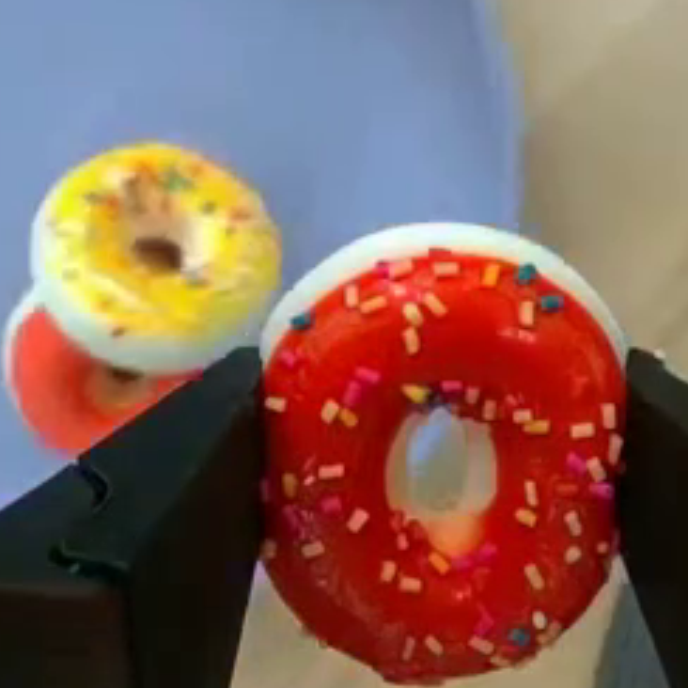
> The red-iced donut at (446, 320) to the yellow donut at (156, 238), how far?
10.2 centimetres
> Please identify which of the red-iced donut at (446, 320) and the yellow donut at (156, 238) is nearest the camera.
the red-iced donut
> What's the grasp width for the red-iced donut at (446, 320)?
3.5 centimetres
